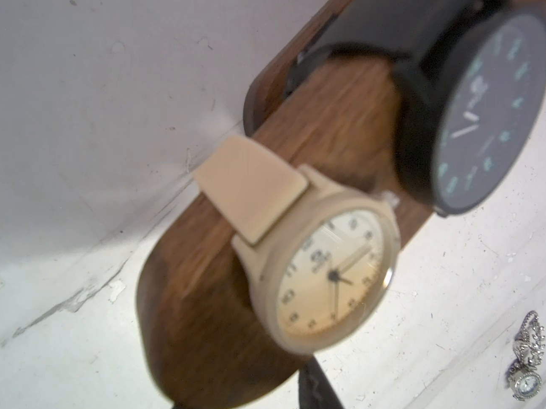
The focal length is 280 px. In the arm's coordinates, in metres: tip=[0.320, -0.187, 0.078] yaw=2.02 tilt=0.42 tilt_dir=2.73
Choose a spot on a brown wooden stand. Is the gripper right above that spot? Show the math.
Brown wooden stand: pixel (216, 362)
Spot straight below the gripper: (225, 287)
Offset right in the picture ~ -0.019 m
Offset up in the picture ~ 0.028 m, ignoring height (the point only appears below the landing spot because of the viewpoint)
Picture right, in the arm's axes = (cos(yaw), sin(yaw)) = (cos(2.02), sin(2.02)) = (-0.434, 0.901)
Picture up, in the arm's axes = (-sin(yaw), cos(yaw)) = (-0.901, -0.434)
Move = offset right * picture right + offset up * picture up = -0.019 * (-0.434, 0.901) + 0.028 * (-0.901, -0.434) = (-0.017, -0.029) m
Goal = tip + move = (0.320, -0.187) + (-0.017, -0.029) = (0.303, -0.216) m
Distance to move = sqrt((-0.017)**2 + (-0.029)**2) = 0.034 m
Lined up (within 0.02 m)? 0.034 >= 0.02, so no
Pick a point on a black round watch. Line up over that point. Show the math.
Black round watch: pixel (469, 49)
Spot straight below the gripper: (225, 287)
Offset right in the picture ~ 0.027 m
Offset up in the picture ~ 0.084 m
Picture right, in the arm's axes = (cos(yaw), sin(yaw)) = (cos(2.02), sin(2.02)) = (-0.434, 0.901)
Picture up, in the arm's axes = (-sin(yaw), cos(yaw)) = (-0.901, -0.434)
Move = offset right * picture right + offset up * picture up = 0.027 * (-0.434, 0.901) + 0.084 * (-0.901, -0.434) = (-0.087, -0.012) m
Goal = tip + move = (0.320, -0.187) + (-0.087, -0.012) = (0.233, -0.199) m
Distance to move = sqrt((-0.087)**2 + (-0.012)**2) = 0.088 m
Lined up to begin with (within 0.02 m)? 0.088 >= 0.02, so no
